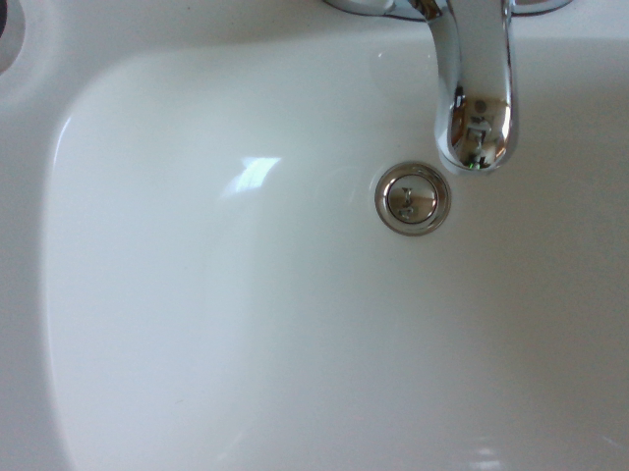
The scene depth at point <289, 44> is 30.8 centimeters.
The camera is separated from point <68, 184> by 30.7 centimeters.
From where the picture was taken, point <6, 349> is about 30.1 centimeters away.
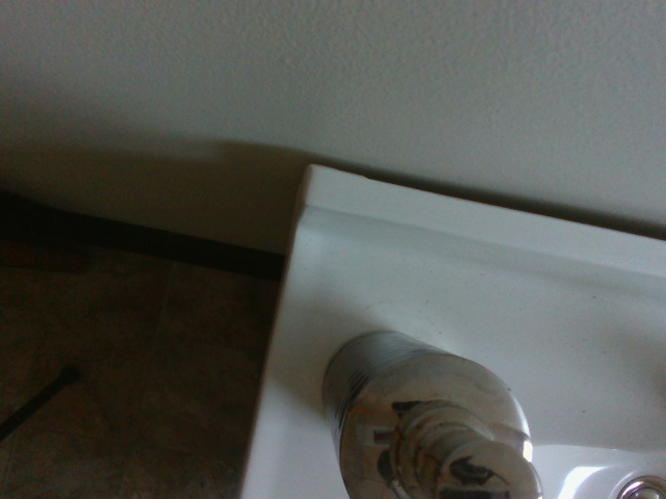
The scene depth at point <560, 344> is 35.0 centimeters.
The camera is separated from point <141, 479> by 115.9 centimeters.
From where the picture was taken, point <85, 305> is about 117.5 centimeters away.
